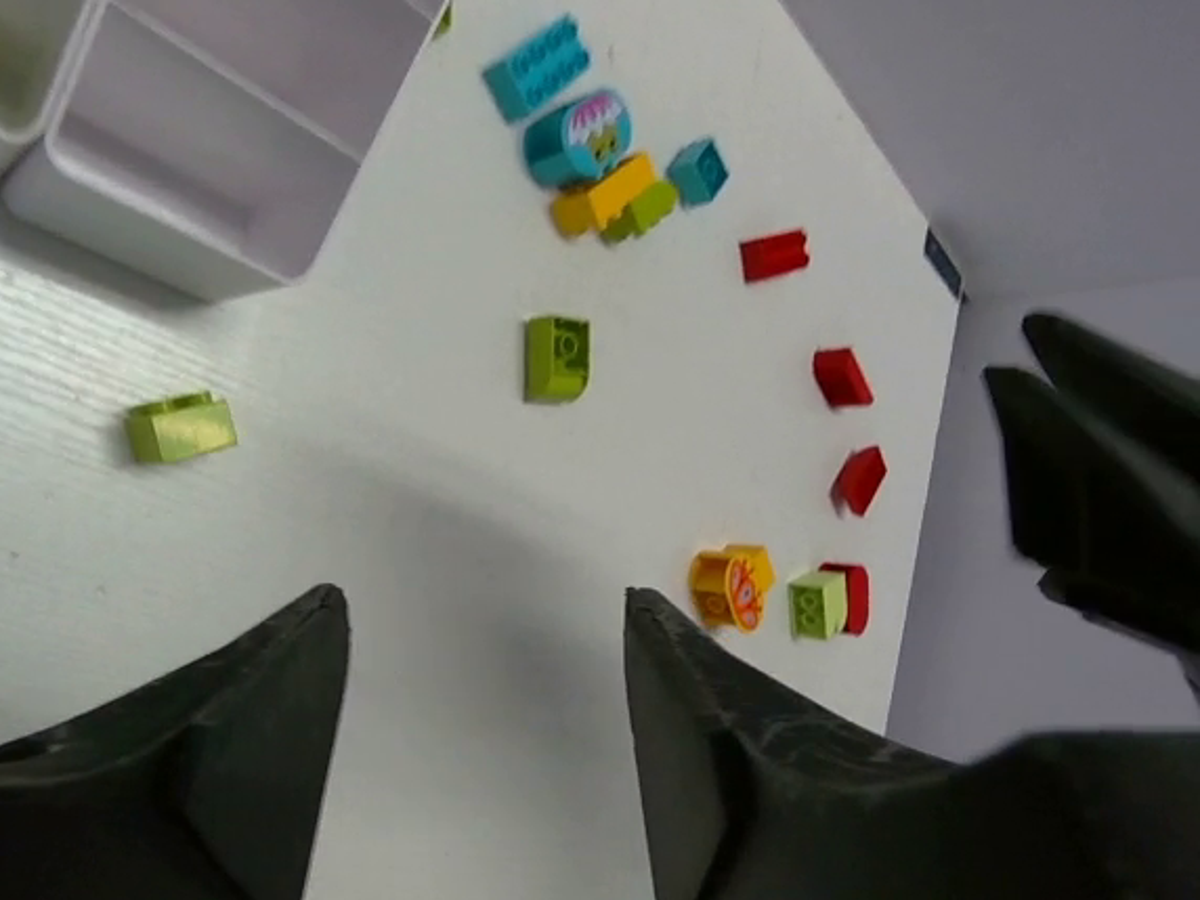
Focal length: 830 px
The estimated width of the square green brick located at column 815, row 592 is 1.8 in.
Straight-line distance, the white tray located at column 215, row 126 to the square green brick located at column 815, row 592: 22.2 in.
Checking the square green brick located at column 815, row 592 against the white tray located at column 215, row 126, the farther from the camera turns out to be the square green brick.
